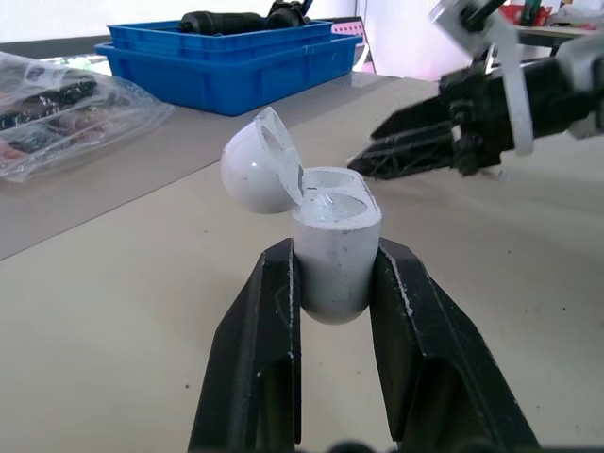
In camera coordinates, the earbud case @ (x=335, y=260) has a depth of 78 mm.
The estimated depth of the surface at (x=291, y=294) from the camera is 70 mm.
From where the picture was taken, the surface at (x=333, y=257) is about 77 mm away.
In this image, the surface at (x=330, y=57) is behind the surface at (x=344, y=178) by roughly 479 mm.
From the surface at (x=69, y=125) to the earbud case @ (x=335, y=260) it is 324 mm.
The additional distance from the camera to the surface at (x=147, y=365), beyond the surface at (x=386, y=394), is 71 mm.
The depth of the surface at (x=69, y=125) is 312 mm.
